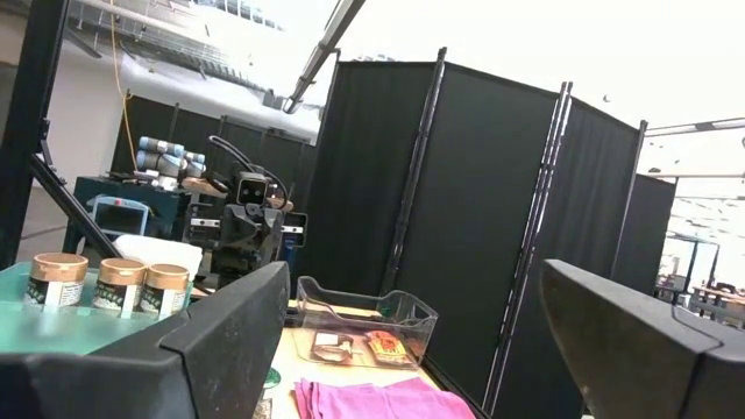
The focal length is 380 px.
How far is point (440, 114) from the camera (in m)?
1.517
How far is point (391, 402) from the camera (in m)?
0.528
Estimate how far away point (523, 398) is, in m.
1.667
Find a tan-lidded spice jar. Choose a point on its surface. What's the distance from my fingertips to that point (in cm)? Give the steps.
Where the fingertips would meet: pixel (410, 277), depth ≈ 10.9 cm
Tan-lidded spice jar: pixel (58, 268), depth ≈ 49.1 cm
Ahead = object depth - fingertip depth = 49.1 - 10.9 = 38.2 cm
Right of the fingertips ≈ -42.4 cm
Down from the fingertips ≈ 5.4 cm
Distance = √(ahead² + right² + down²) = √(38.2² + (-42.4)² + 5.4²) = 57.3 cm
